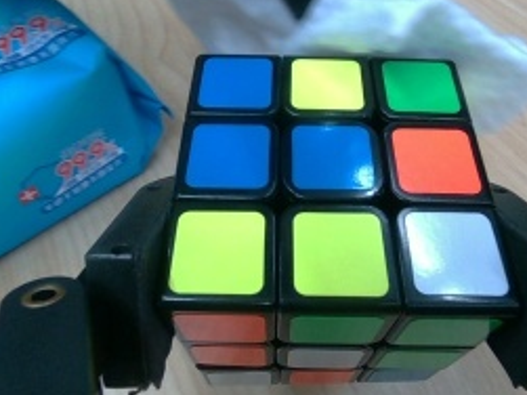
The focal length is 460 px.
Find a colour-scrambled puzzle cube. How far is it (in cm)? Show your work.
Pixel: (334, 190)
Endpoints: (173, 219), (494, 219)
Size in the image = 494 - 173 = 321 px
Real size ≈ 4.9 cm
Depth = focal length · real size / size in the image = 460 · 4.9 / 321 = 7.0 cm
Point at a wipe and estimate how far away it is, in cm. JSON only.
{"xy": [416, 17], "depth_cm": 9.1}
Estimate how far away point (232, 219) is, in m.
0.069
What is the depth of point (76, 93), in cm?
15.7
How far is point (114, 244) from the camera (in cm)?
6.2
